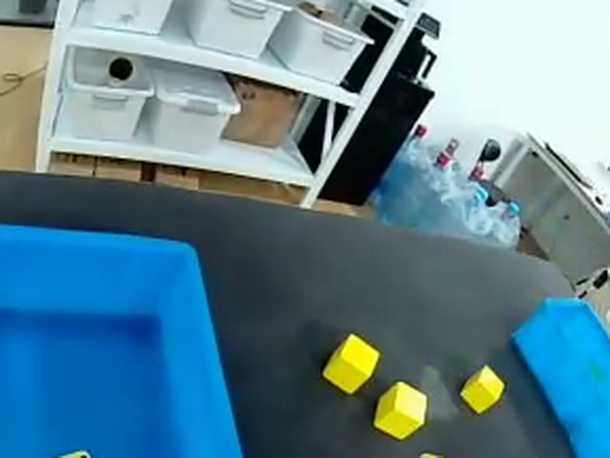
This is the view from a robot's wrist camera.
Tell me whether the surface at (408,96) is closer to the camera than the surface at (106,96). Yes or no?
Answer: No
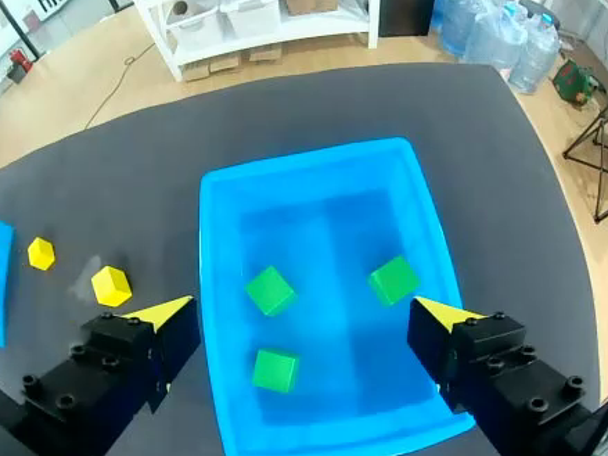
Tell me whether the surface at (237,27) is closer to the camera than the surface at (233,319). Yes or no?
Answer: No
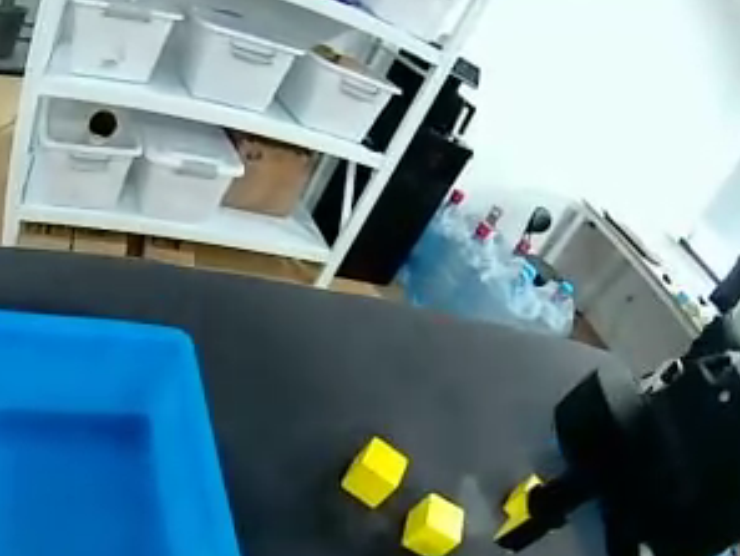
Tell me whether the surface at (566,240) is closer to the camera than the surface at (145,544). Yes or no?
Answer: No
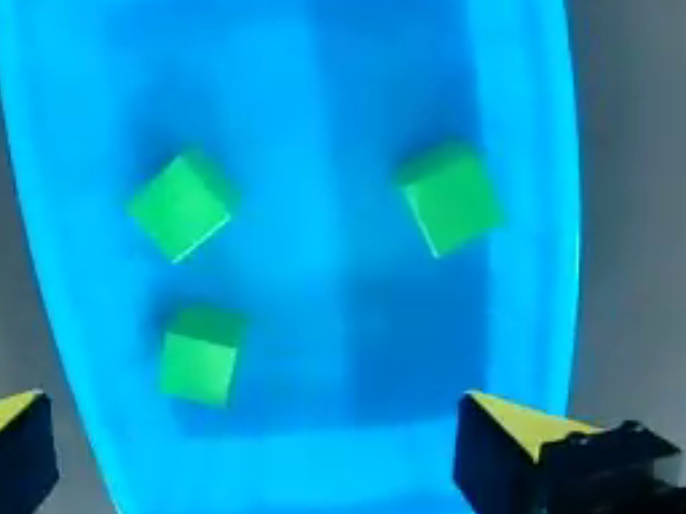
Tell me whether the surface at (505,204) is closer to the camera than the surface at (347,408). Yes or no?
Answer: Yes
